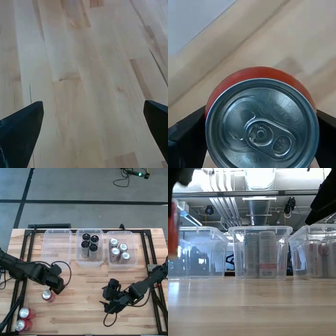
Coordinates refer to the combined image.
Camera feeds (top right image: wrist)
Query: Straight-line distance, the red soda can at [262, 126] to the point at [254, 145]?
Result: 1.1cm
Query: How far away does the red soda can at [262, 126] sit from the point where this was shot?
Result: 7.9cm
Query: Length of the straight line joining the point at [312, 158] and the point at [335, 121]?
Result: 2.2cm
